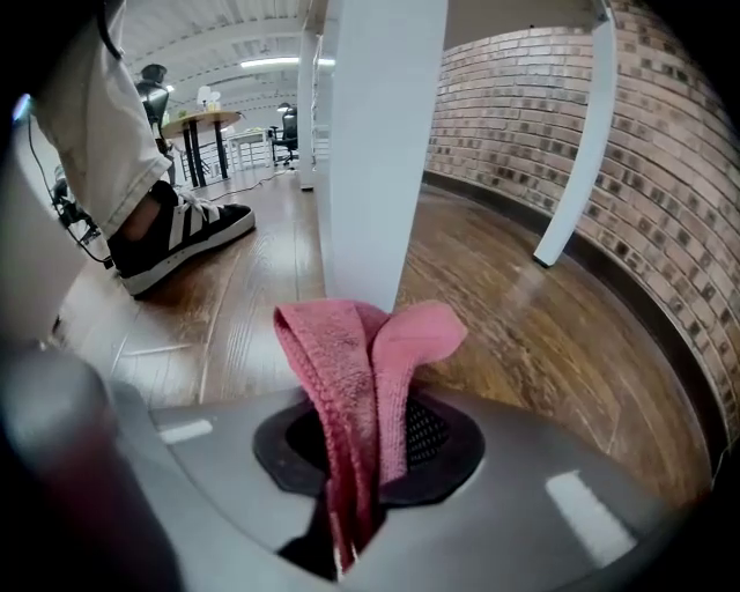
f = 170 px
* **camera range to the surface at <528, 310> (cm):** 21.6
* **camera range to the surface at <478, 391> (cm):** 13.1
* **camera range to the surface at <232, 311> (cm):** 16.5
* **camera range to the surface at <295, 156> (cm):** 266.6
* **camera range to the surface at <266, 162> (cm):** 282.2
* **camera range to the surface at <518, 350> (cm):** 16.3
